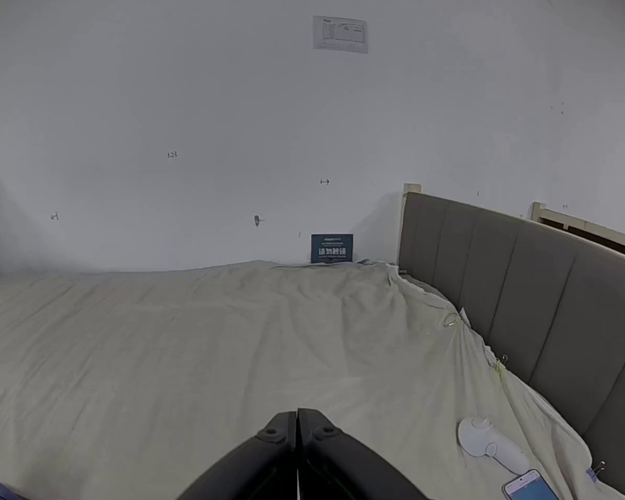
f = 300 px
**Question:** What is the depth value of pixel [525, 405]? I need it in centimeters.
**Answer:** 38.1 cm

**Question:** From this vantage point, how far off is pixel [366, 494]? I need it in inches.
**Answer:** 2.0 in

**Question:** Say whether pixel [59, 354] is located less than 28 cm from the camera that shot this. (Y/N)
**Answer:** N

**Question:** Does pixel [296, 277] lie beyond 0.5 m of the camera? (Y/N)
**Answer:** Y

